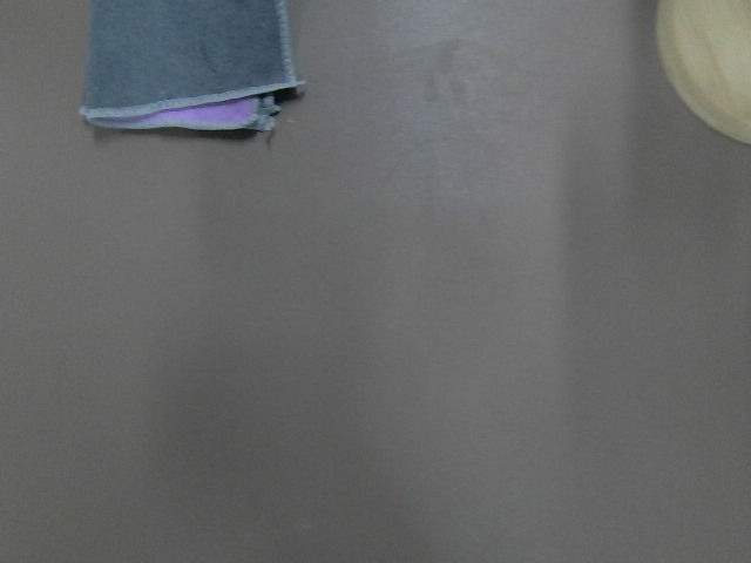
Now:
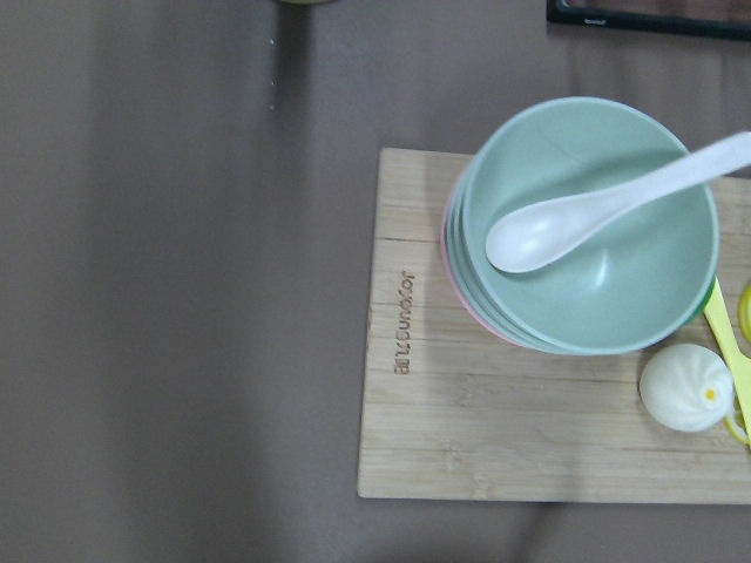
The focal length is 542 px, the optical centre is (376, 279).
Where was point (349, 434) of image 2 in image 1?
out of view
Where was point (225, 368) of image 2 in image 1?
out of view
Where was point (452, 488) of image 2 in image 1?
out of view
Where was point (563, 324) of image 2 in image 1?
out of view
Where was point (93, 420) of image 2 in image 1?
out of view
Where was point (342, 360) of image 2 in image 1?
out of view
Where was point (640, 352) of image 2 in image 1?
out of view
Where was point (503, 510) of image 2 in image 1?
out of view
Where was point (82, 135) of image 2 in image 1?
[552, 314]
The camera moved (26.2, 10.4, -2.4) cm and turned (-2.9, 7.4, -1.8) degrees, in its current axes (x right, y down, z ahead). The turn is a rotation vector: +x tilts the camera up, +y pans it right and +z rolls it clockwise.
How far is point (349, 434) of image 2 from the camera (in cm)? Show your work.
Same point in image 1: out of view, so can't triangulate
Depth by eye ≈ 37.8 cm
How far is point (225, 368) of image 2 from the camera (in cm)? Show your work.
Same point in image 1: out of view, so can't triangulate
Depth by eye ≈ 37.1 cm
